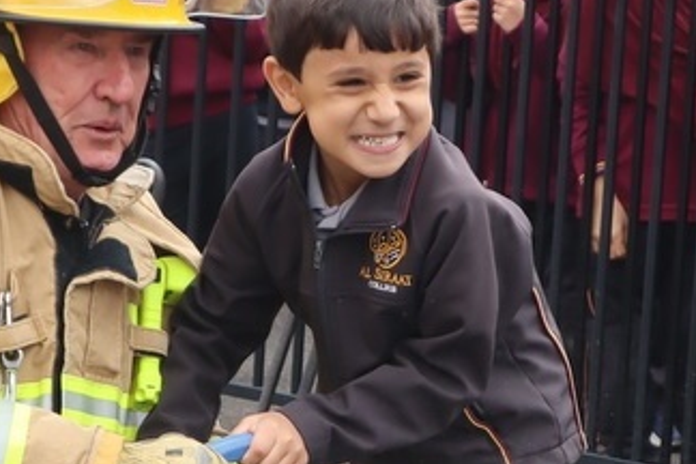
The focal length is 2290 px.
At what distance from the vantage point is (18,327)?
341cm

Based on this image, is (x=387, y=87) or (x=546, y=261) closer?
(x=387, y=87)

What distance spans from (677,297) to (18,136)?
3006 millimetres

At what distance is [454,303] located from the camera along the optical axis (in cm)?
359

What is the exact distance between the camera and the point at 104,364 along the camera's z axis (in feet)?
11.6

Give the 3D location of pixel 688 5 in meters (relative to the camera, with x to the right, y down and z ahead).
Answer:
(0.93, -0.62, 6.28)

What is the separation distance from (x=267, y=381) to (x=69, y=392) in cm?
310

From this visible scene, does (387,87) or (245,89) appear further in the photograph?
(245,89)

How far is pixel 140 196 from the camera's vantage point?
378 centimetres

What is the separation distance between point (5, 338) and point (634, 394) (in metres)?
3.06

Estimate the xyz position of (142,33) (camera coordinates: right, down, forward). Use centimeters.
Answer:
(-32, -31, 357)

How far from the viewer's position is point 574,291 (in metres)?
6.47

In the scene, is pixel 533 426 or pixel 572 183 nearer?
pixel 533 426

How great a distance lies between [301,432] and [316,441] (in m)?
0.03

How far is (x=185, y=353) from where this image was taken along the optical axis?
12.4 feet

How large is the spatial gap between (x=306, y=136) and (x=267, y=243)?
187 mm

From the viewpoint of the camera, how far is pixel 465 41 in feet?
21.7

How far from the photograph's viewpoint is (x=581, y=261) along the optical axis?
642 cm

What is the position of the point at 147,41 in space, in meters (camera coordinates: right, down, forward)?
(-0.31, -0.30, 3.63)

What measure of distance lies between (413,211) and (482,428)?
39cm

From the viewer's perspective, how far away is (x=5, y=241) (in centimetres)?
347
